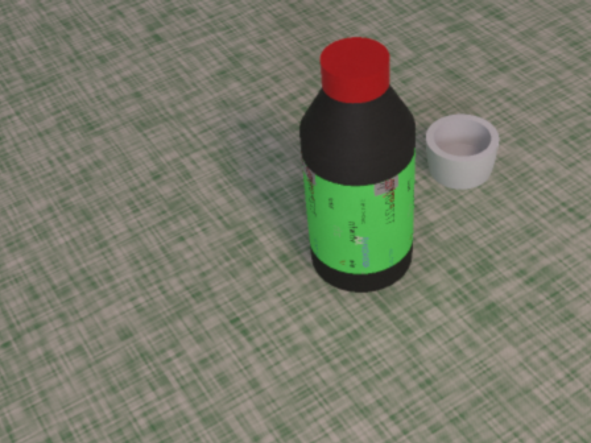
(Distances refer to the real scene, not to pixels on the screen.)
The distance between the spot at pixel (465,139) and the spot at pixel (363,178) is 6 inches.
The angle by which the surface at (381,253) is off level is 90 degrees.
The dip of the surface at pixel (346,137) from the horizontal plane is 61 degrees.
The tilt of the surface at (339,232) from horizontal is 90 degrees.
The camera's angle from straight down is 44 degrees.
